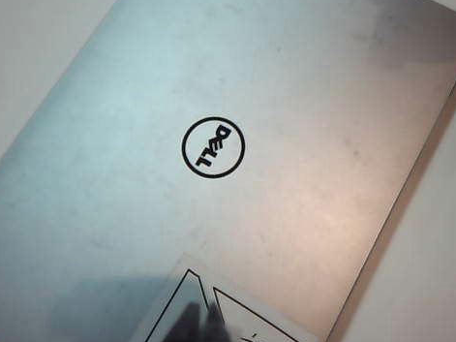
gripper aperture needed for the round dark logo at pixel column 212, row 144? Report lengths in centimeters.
3.9 centimeters
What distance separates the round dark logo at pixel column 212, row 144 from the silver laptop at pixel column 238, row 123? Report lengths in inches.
0.9 inches
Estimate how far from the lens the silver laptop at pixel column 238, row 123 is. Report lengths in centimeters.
28.0 centimeters
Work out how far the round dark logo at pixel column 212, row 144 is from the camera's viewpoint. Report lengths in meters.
0.277 meters
